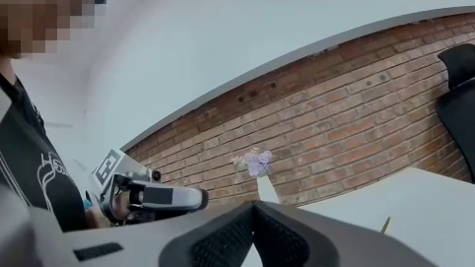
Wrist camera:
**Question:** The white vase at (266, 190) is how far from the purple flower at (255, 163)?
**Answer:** 14.2 centimeters

